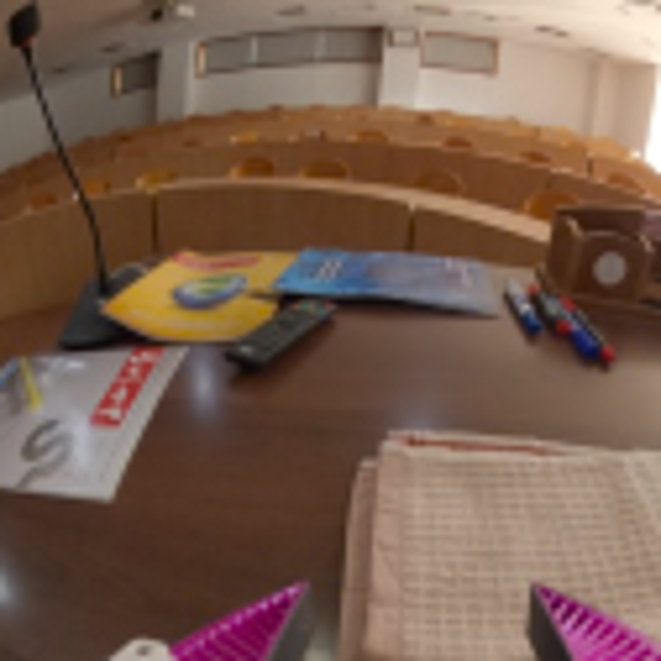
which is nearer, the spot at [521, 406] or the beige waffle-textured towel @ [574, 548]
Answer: I'd say the beige waffle-textured towel @ [574, 548].
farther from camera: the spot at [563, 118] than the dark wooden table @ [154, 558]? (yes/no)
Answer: Yes
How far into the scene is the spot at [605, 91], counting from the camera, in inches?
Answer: It's about 214.4 inches away.
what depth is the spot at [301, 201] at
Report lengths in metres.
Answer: It's about 2.243 metres away.
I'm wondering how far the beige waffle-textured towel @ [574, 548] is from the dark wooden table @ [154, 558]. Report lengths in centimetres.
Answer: Best guess: 25.8 centimetres.
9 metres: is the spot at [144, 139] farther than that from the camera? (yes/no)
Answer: No
